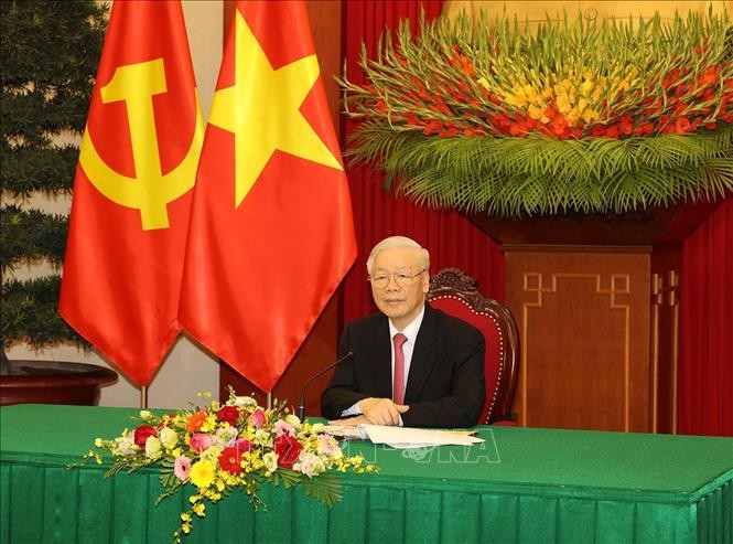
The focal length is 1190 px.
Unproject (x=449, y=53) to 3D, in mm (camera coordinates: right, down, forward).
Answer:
(229, -604, 3293)

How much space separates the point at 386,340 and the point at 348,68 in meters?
2.62

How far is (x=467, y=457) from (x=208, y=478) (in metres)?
0.65

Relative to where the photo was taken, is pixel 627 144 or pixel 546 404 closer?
pixel 627 144

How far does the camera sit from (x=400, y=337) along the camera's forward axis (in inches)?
140

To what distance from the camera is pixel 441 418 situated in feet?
10.6

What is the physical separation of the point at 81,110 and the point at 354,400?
7.61ft

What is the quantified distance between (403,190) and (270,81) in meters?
1.18

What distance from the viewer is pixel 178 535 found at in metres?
2.67

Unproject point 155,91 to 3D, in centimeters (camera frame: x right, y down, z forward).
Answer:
(-92, -79, 518)

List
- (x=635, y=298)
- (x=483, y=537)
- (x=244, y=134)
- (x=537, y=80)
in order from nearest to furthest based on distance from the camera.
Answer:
1. (x=483, y=537)
2. (x=537, y=80)
3. (x=635, y=298)
4. (x=244, y=134)

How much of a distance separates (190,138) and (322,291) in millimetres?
907

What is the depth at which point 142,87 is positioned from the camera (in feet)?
16.9

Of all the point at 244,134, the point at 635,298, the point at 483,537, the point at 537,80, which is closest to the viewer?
the point at 483,537

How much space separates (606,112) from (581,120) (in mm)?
79

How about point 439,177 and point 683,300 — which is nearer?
point 439,177

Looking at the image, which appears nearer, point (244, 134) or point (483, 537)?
point (483, 537)

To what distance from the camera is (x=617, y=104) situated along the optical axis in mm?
3174

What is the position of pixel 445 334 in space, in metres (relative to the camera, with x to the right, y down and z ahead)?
(0.24, 0.19, 3.54)

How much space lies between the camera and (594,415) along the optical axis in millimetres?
4008

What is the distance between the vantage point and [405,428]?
3.08 meters

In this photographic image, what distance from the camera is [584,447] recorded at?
2.96 m

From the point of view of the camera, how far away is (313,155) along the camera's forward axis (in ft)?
16.3
